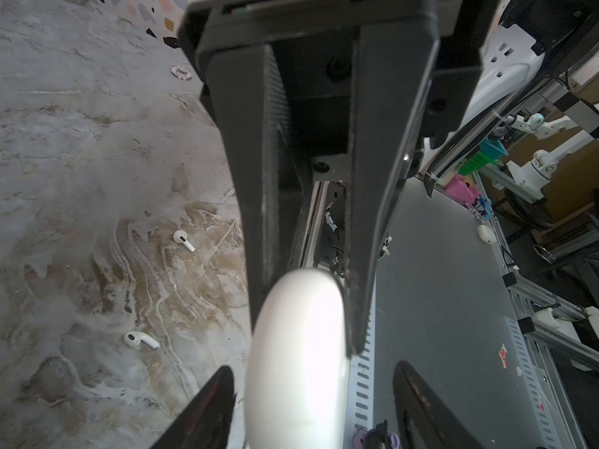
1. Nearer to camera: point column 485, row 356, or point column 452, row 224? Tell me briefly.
Point column 485, row 356 is in front.
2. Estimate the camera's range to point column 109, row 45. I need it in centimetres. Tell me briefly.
Estimated at 49.8 cm.
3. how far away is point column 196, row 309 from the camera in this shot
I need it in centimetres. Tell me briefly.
Close to 30.0 cm.
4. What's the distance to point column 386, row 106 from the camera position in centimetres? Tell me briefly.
About 6.6 cm from the camera.
